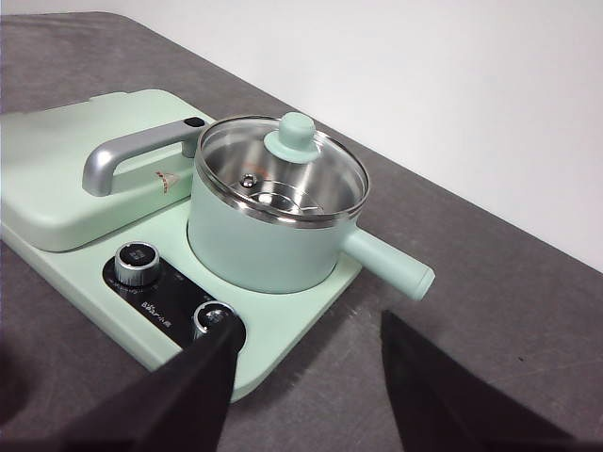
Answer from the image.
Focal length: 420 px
Should the robot plan a wider path for the mint-green knob than for the lid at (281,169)?
No.
If a slot were just wide enough for the mint-green knob to pass through, could the lid pass through it too?
No.
